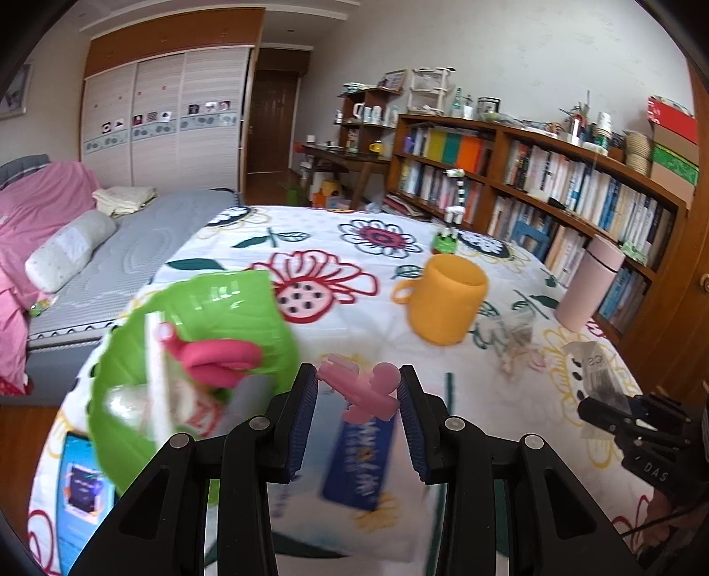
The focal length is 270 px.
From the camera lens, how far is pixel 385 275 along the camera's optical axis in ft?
1.258

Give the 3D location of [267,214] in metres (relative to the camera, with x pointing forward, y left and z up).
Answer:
(0.533, 0.185, 0.181)

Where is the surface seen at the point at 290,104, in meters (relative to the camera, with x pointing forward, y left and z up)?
(4.140, 1.252, 3.748)

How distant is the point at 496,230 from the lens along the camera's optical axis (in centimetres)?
108.6

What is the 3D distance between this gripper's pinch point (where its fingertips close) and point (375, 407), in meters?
0.025

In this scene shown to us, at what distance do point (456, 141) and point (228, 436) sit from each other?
5.112 ft

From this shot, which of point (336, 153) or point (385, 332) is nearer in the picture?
point (385, 332)

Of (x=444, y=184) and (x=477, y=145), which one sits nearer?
(x=477, y=145)

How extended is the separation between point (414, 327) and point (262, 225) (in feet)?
1.159

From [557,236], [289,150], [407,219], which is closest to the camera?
[407,219]

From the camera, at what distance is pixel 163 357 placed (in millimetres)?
142

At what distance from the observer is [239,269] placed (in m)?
0.347

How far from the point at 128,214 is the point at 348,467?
6.978 feet

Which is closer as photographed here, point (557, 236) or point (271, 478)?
point (271, 478)

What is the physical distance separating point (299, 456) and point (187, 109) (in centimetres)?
366.7

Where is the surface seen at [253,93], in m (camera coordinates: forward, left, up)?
(3.690, 1.872, 3.812)

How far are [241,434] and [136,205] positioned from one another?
219.9 cm

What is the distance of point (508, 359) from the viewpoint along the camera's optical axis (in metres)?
0.273

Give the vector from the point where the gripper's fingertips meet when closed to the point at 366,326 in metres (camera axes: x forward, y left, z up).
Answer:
(0.164, -0.013, 0.007)

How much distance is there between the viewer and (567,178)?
28.13 inches

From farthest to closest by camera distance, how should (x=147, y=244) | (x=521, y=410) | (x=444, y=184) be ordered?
1. (x=444, y=184)
2. (x=147, y=244)
3. (x=521, y=410)

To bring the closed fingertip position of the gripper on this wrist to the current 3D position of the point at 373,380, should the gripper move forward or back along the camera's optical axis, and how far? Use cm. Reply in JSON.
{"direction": "back", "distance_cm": 1.9}

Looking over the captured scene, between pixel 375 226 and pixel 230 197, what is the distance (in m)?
1.690

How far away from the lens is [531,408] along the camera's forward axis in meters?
0.224

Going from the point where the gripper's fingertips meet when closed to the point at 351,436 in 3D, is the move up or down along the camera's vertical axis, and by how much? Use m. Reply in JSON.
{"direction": "down", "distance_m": 0.043}

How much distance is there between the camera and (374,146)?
6.483 feet

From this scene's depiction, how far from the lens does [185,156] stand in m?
2.484
